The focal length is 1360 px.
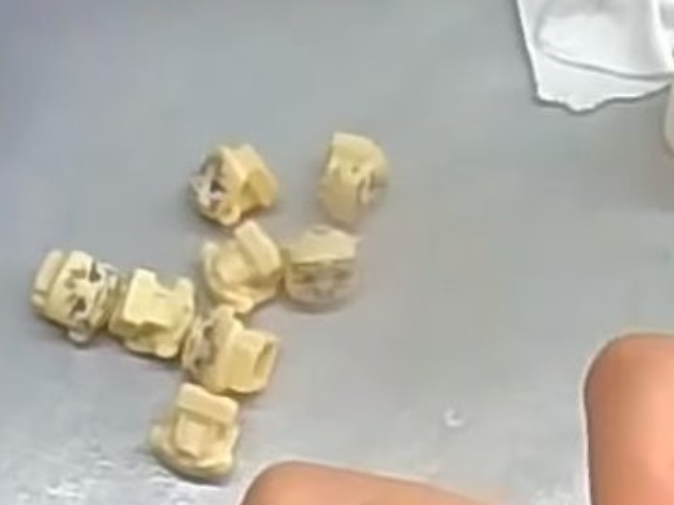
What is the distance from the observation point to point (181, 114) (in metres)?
0.28

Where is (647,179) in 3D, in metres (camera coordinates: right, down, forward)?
(0.062, -0.015, 0.280)

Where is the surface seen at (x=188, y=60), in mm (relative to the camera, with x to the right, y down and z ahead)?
(-31, -40, 278)

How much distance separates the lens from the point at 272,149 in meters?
0.27

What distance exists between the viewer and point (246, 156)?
262 mm

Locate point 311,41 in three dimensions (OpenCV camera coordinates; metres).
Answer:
(-0.006, -0.044, 0.285)

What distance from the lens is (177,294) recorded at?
0.25m

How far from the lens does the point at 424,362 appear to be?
26.3 centimetres

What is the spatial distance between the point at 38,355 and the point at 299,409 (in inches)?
2.00

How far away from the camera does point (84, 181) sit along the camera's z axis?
0.27 metres

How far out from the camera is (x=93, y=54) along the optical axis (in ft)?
0.90

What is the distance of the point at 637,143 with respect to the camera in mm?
282

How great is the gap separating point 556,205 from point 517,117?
20mm

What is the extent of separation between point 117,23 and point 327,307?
2.91 inches

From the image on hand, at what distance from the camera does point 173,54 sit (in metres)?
0.28
